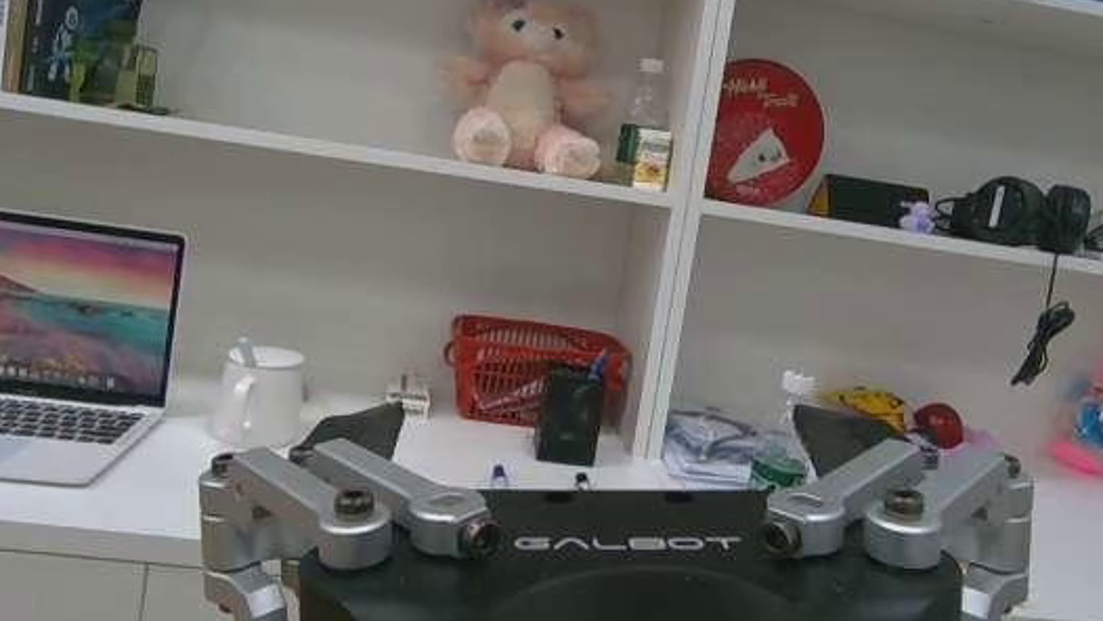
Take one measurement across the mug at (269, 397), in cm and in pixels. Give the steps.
Physical size ≈ 8.7 cm
Edge pixels: (221, 397), (303, 397)
Apparent size = 303 − 221 = 82 px
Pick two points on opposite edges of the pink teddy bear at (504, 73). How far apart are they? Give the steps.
Physical size ≈ 21.1 cm
Edge pixels: (449, 67), (599, 86)
Apparent size = √((599 − 449)² + (86 − 67)²) = 151 px
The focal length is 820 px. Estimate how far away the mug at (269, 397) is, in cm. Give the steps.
Distance = focal length × physical size ÷ apparent size = 820 × 8.7 ÷ 82 = 87.0 cm
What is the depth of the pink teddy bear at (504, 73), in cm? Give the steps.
Distance = focal length × physical size ÷ apparent size = 820 × 21.1 ÷ 151 = 114.6 cm
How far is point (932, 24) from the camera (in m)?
1.27
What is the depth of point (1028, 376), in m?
1.14
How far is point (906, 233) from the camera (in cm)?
108.4
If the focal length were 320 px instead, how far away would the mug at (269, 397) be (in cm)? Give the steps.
Distance = focal length × physical size ÷ apparent size = 320 × 8.7 ÷ 82 = 34.0 cm
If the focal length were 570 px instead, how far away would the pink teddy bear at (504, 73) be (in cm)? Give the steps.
Distance = focal length × physical size ÷ apparent size = 570 × 21.1 ÷ 151 = 79.6 cm
